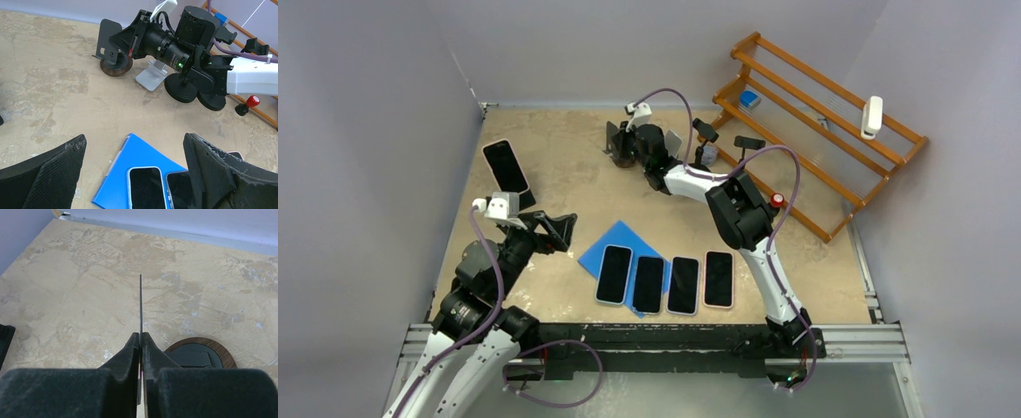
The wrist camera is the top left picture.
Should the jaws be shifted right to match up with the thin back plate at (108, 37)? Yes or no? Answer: no
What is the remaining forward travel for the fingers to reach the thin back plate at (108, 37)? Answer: 358 mm
